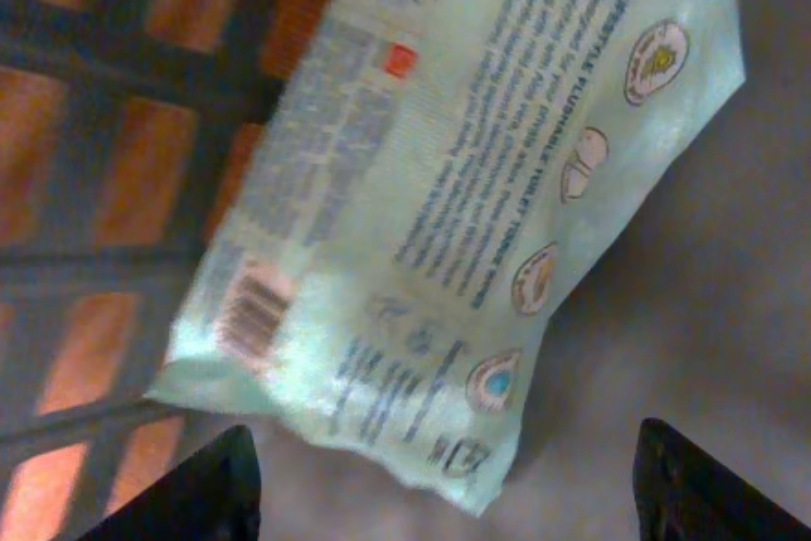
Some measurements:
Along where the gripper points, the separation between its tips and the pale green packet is 0.020 metres.
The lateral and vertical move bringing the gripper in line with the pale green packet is 0.004 metres to the right and 0.038 metres up.
